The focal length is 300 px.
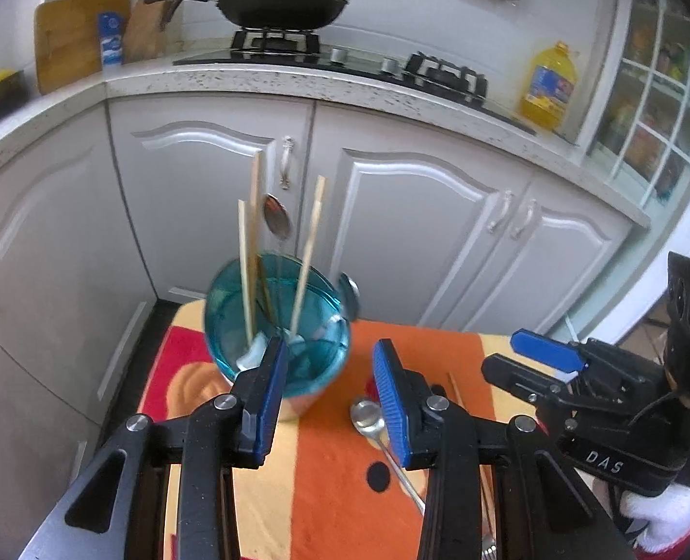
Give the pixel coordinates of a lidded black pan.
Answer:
[280,1]

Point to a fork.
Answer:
[488, 553]

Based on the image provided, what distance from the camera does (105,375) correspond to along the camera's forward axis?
57.1 cm

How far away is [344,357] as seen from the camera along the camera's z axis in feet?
0.766

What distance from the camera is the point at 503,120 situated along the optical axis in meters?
0.472

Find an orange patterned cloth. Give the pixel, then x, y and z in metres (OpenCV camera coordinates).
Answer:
[324, 492], at (-0.018, 0.215, 0.246)

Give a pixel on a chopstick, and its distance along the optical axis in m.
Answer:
(454, 388), 0.356 m

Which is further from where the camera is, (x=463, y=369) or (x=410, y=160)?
(x=410, y=160)

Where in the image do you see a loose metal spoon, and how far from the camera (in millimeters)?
(372,420), 301 millimeters

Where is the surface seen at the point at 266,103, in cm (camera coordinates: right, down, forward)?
(-12.9, -29.8, 43.0)

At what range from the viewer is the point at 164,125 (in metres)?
0.446

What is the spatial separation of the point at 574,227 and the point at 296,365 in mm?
718

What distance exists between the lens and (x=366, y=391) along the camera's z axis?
1.101 feet

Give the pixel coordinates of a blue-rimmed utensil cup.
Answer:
(280, 328)

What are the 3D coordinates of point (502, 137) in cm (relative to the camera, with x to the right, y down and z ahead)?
(27.8, -24.7, 42.8)

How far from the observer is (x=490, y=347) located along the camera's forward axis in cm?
41.5

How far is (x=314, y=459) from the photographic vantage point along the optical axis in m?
0.269

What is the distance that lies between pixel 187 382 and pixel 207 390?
27 mm

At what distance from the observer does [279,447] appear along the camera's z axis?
270mm

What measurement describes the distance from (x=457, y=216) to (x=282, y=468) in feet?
1.795

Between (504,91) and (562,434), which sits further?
(504,91)

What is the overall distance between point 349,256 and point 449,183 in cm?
27.9

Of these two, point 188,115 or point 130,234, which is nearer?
point 188,115
